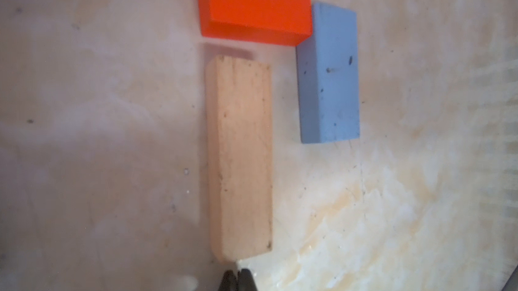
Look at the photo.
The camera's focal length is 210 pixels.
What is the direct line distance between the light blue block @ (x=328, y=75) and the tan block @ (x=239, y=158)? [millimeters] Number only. 59
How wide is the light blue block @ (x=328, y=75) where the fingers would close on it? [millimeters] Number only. 31
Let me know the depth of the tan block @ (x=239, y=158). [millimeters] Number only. 82
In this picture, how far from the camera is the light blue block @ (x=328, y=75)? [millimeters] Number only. 98
